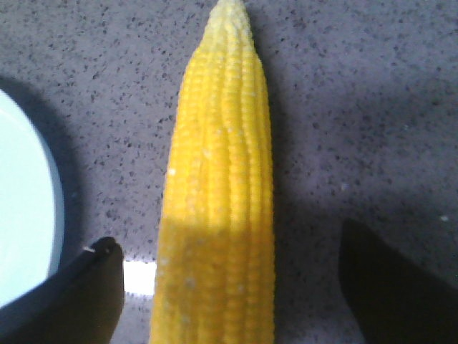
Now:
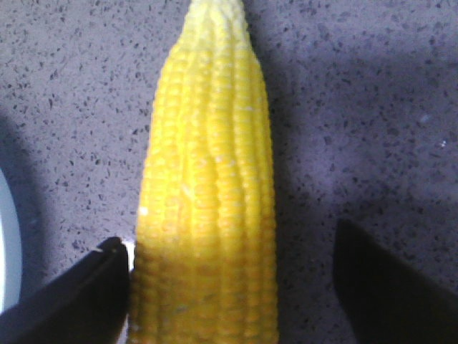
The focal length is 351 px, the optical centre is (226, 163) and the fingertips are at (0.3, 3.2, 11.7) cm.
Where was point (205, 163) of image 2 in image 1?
[220, 132]
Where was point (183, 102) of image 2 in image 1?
[203, 88]
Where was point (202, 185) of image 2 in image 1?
[217, 149]
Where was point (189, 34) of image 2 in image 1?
[208, 39]
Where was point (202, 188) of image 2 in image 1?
[217, 151]
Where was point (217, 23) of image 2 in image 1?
[230, 31]
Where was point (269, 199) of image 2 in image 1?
[268, 167]
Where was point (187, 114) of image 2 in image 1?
[206, 97]
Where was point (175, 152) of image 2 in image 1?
[197, 125]
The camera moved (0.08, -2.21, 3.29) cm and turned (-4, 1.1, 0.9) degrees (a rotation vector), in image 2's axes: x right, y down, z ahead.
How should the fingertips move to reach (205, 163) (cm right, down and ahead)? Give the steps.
In image 1: (220, 132)
Lens distortion: small
With the camera's turn undone = (220, 132) rotated by (4, -1.1, -0.9) degrees = (212, 107)
Parallax in y = 107 - 163 = -56 px
Pixels from centre = 107 - 163 = -56 px
Depth = (focal length * move down - pixels from centre * move ahead) / parallax = (351 * (-2.21) - (-56) * 3.29) / (-56) = (-775.71 - (-184.24)) / (-56) = -591.47 / (-56) = 10.6 cm
Right of the camera = (x - centre x) * depth / focal length = (205 - 226) * 10.6 / 351 = -0.6 cm
Down from the camera = (y - centre y) * depth / focal length = (163 - 163) * 10.6 / 351 = 0.0 cm
Offset = (right, down, depth) - fingertips = (-0.6, 0.0, 10.6) - (0.3, 3.2, 11.7) = (-0.9, -3.2, -1.1) cm
Between the fingers? no
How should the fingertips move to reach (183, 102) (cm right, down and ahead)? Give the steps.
In image 1: (203, 88)
Lens distortion: small
With the camera's turn undone = (203, 88) rotated by (4, -1.1, -0.9) degrees = (194, 62)
Parallax in y = 62 - 102 = -40 px
Pixels from centre = 62 - 163 = -101 px
Depth = (focal length * move down - pixels from centre * move ahead) / parallax = (351 * (-2.21) - (-101) * 3.29) / (-40) = (-775.71 - (-332.29)) / (-40) = -443.42 / (-40) = 11.1 cm
Right of the camera = (x - centre x) * depth / focal length = (183 - 226) * 11.1 / 351 = -1.4 cm
Down from the camera = (y - centre y) * depth / focal length = (102 - 163) * 11.1 / 351 = -1.9 cm
Offset = (right, down, depth) - fingertips = (-1.4, -1.9, 11.1) - (0.3, 3.2, 11.7) = (-1.7, -5.1, -0.6) cm
Between the fingers? no
